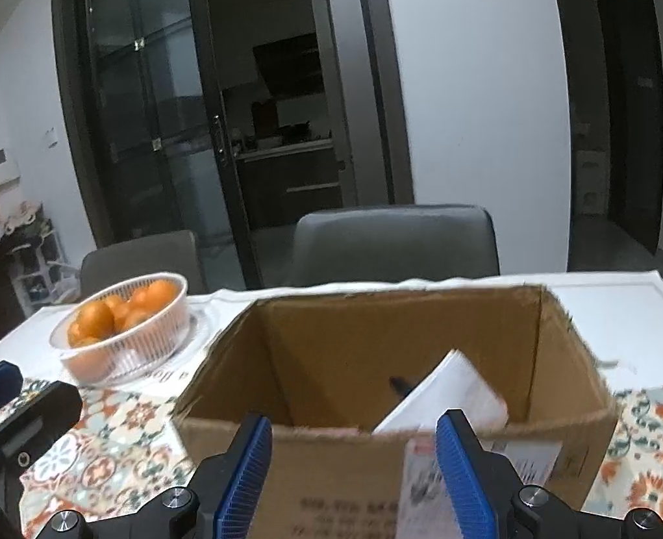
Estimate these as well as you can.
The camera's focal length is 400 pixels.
Prompt: is the point at (424, 200) closer than 6.7 ft to the camera
Write 1 for yes and 0 for no.
Response: 1

Prompt: is the point at (566, 460) closer than 0.7 ft to the camera
Write 1 for yes and 0 for no.
Response: 1

Prompt: is the point at (236, 55) closer than 17 ft to the camera
Write 1 for yes and 0 for no.
Response: 1

Prompt: is the point at (121, 224) closer than 3 ft to the camera
Write 1 for yes and 0 for no.
Response: 0

Prompt: is the point at (130, 77) closer than 2.3 ft to the camera
Write 1 for yes and 0 for no.
Response: 0

Prompt: is the point at (494, 169) closer than 9 ft to the camera
Write 1 for yes and 0 for no.
Response: 1

Prompt: the camera and the point at (213, 63) less than 3 ft apart? Write 1 for yes and 0 for no.
Response: 0

Prompt: dist the point at (236, 55) to the point at (130, 77) in feet?
Response: 6.7 ft

